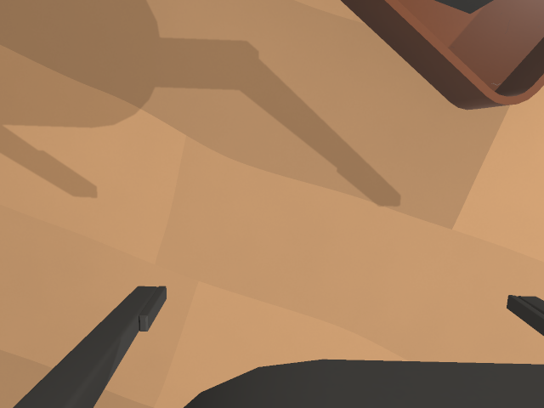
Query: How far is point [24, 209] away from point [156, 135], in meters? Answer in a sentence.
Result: The 3D distance between point [24, 209] and point [156, 135] comes to 0.061 m.
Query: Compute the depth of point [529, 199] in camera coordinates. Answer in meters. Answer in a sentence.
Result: From the viewpoint of this photo, point [529, 199] is 0.171 m away.
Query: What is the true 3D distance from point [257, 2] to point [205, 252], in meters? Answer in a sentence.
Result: The 3D distance between point [257, 2] and point [205, 252] comes to 0.098 m.
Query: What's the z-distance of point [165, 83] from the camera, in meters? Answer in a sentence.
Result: Along the camera's viewing axis, point [165, 83] is 0.162 m out.
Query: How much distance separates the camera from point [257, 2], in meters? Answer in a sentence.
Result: The depth of point [257, 2] is 0.158 m.
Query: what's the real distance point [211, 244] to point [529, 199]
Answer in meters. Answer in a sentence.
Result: Going straight from point [211, 244] to point [529, 199] covers 0.129 m.
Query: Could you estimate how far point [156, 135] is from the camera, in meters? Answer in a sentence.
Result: In camera coordinates, point [156, 135] has a depth of 0.165 m.
